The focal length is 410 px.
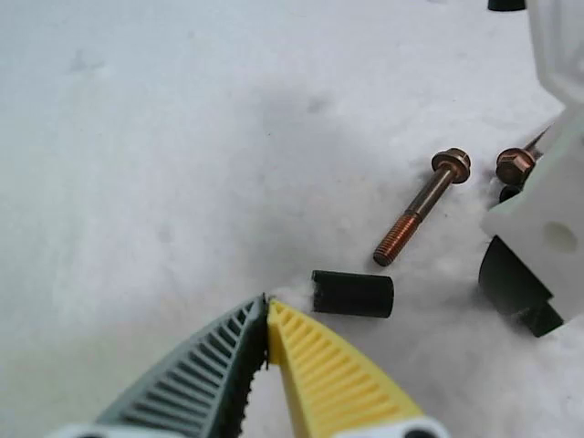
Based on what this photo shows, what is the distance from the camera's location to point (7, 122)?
224 mm

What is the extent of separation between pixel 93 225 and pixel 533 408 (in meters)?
0.205

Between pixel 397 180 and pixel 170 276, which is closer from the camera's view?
pixel 170 276

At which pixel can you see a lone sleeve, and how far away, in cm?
(354, 294), 16.8 cm

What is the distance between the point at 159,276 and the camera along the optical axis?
0.603ft

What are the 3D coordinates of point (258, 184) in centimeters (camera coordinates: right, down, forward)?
(-1.8, -1.8, 21.0)

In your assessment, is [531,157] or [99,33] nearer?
[531,157]

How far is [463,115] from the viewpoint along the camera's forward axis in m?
0.240

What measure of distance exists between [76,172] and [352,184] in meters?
0.141

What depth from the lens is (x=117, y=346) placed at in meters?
0.168

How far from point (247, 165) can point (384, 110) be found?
0.288 ft

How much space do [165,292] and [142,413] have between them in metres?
0.105

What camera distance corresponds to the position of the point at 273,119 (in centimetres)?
23.3

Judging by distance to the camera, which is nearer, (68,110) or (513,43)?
(68,110)

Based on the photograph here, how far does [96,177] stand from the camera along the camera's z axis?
20.9 centimetres

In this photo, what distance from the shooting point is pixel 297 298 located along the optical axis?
18.0 cm

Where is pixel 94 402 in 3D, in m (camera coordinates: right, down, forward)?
(-0.076, 0.070, 0.157)

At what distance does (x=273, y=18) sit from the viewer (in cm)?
27.8
